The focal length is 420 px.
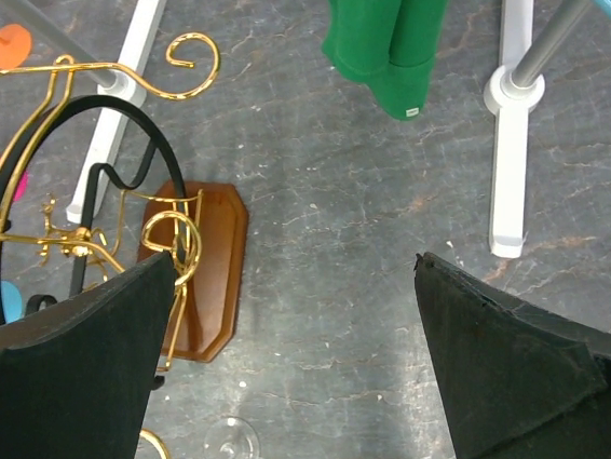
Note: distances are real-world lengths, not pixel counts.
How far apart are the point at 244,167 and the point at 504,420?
1.537 ft

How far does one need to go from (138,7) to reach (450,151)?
0.46 metres

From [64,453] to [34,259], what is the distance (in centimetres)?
58.6

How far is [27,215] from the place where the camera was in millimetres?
579

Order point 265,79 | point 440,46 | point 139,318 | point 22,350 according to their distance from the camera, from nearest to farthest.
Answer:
point 22,350 → point 139,318 → point 440,46 → point 265,79

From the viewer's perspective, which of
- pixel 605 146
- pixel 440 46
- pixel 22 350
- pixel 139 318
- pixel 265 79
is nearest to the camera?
pixel 22 350

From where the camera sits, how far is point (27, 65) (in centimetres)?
61.1

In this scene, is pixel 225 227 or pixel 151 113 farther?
pixel 151 113

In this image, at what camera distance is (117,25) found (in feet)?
1.94

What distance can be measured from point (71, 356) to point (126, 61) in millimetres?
567

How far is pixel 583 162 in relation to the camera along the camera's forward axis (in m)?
0.46

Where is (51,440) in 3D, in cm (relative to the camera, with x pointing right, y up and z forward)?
(-4.6, -3.8, 7.6)

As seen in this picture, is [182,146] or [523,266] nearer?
[523,266]

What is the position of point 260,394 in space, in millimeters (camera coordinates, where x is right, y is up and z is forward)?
(-52, -191, 489)

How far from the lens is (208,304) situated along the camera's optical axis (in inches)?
19.63

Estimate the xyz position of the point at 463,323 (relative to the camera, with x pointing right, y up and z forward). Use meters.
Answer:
(0.041, -0.024, 0.110)

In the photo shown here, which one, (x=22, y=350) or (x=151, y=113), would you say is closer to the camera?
(x=22, y=350)

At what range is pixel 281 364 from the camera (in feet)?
1.60

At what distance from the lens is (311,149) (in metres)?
0.51

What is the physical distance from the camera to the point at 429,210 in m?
0.48

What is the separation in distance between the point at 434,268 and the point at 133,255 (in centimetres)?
48.7

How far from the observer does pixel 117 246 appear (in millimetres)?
523

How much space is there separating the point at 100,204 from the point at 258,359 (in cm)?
29.4
